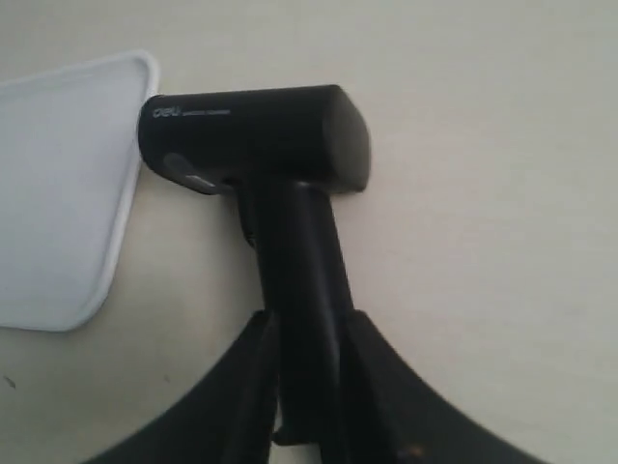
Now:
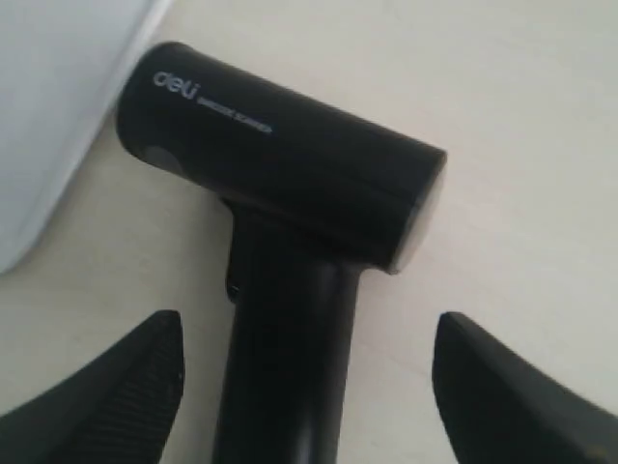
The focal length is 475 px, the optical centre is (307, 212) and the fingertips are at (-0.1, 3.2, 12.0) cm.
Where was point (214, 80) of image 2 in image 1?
[188, 101]
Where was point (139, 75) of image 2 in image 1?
[143, 117]
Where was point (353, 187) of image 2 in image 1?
[287, 121]
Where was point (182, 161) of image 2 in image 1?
[188, 158]
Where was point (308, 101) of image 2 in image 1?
[247, 91]
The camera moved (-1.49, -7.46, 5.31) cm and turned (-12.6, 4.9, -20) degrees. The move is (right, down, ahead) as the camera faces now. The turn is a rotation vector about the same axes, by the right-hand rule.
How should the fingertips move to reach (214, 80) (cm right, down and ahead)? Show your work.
Same point in image 1: (188, 101)
Lens distortion: small
Without the rotation = (188, 101) rotated by (12.6, -4.9, 20) degrees = (202, -66)
Disparity in y = -66 - 80 = -146 px
Pixels from centre = -66 - 212 = -278 px
Depth = (focal length × move down - pixels from centre × move ahead) / disparity = (475 × (-7.46) - (-278) × 5.31) / (-146) = (-3543.5 - (-1476.18)) / (-146) = -2067.32 / (-146) = 14.2 cm
Right of the camera = (x - centre x) × depth / focal length = (214 - 307) × 14.2 / 475 = -2.8 cm
Down from the camera = (y - centre y) × depth / focal length = (80 - 212) × 14.2 / 475 = -3.9 cm
From the fingertips = (right, down, depth) - fingertips = (-2.8, -3.9, 14.2) - (-0.1, 3.2, 12.0) = (-2.7, -7.1, 2.2) cm
If I closed now, would that point be between the fingertips? no
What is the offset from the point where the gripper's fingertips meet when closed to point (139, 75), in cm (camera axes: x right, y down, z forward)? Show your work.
Same point in image 1: (143, 117)
Lens distortion: small
Without the rotation = (143, 117) rotated by (12.6, -4.9, 20) degrees = (148, -68)
Disparity in y = -68 - 75 = -143 px
Pixels from centre = -68 - 212 = -280 px
Depth = (focal length × move down - pixels from centre × move ahead) / disparity = (475 × (-7.46) - (-280) × 5.31) / (-143) = (-3543.5 - (-1486.8)) / (-143) = -2056.7 / (-143) = 14.4 cm
Right of the camera = (x - centre x) × depth / focal length = (139 - 307) × 14.4 / 475 = -5.1 cm
Down from the camera = (y - centre y) × depth / focal length = (75 - 212) × 14.4 / 475 = -4.2 cm
From the fingertips = (right, down, depth) - fingertips = (-5.1, -4.2, 14.4) - (-0.1, 3.2, 12.0) = (-5.0, -7.4, 2.4) cm
If I closed now, would that point be between the fingertips? no
